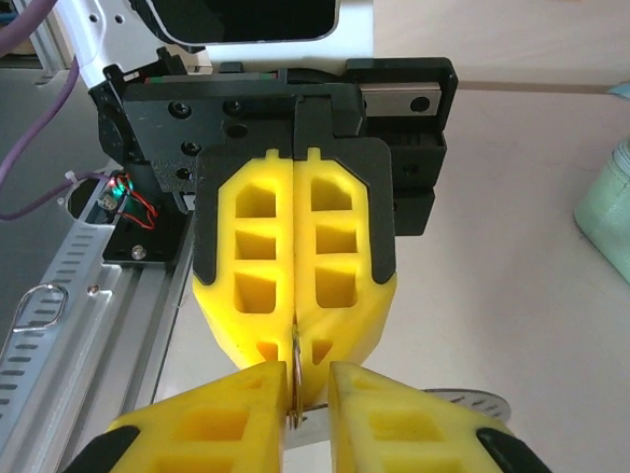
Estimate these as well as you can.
Depth order question: does the spot at <441, 239> come after the spot at <422, 216> going away from the camera? Yes or no?
Answer:
Yes
Does the gap between the lens and the spot at <184, 428> exceed 4 centimetres? Yes or no?
Answer:
Yes
Which is the more distant of the spot at <518, 12> and the spot at <571, 220>?
Answer:
spot at <518, 12>
i need the depth for the spot at <390, 298>
(in centimetres) Leave out the unit.
Answer:
10.6
Calculate the distance from the spot at <430, 19> to the spot at <441, 239>. (in centimetres) Leave out the unit.
Answer:
37.8
What's the camera's distance to the spot at <430, 19>, in centimetres? Leave out the unit.
Answer:
61.9
